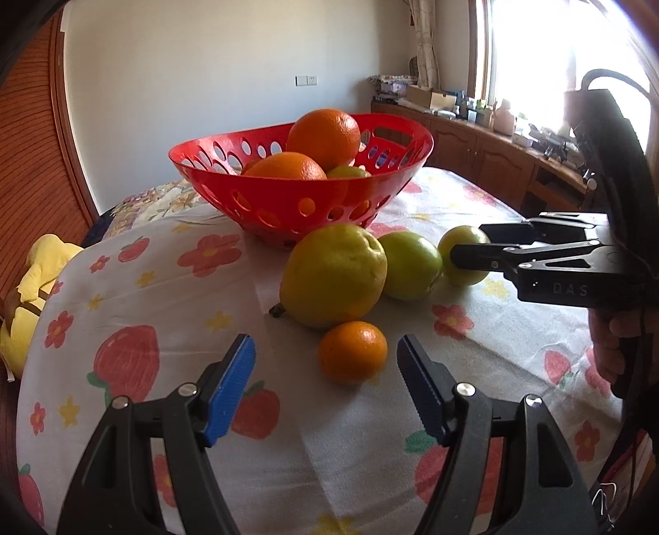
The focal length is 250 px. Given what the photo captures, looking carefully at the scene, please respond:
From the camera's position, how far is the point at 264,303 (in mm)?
185

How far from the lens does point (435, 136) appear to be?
1.37 m

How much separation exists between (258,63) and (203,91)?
17.70 inches

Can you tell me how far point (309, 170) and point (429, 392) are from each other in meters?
0.18

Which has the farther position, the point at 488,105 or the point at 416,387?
the point at 488,105

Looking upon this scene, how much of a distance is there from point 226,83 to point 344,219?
6.348 ft

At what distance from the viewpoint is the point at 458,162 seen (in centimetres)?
128.5

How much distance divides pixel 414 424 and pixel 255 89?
6.790 ft

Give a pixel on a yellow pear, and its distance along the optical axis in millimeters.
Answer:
(334, 276), 126 millimeters

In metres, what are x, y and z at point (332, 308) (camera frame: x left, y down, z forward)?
(-0.003, 0.019, 0.133)

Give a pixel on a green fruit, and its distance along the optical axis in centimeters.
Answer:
(410, 266), 15.4 centimeters

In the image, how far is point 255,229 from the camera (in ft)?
0.64

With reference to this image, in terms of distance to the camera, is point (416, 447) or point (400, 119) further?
point (400, 119)

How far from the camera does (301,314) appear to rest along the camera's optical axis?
0.473 ft

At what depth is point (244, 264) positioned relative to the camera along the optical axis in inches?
8.59

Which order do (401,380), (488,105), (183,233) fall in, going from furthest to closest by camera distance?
(488,105)
(183,233)
(401,380)

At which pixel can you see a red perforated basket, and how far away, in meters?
(288, 206), 0.148 meters

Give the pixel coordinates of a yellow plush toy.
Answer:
(37, 284)

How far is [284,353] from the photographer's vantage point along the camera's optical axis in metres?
0.15

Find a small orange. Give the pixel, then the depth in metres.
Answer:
[352,352], 0.120 metres

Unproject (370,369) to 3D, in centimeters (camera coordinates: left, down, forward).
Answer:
(-2.2, 4.9, 12.1)

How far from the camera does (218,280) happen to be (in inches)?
8.00
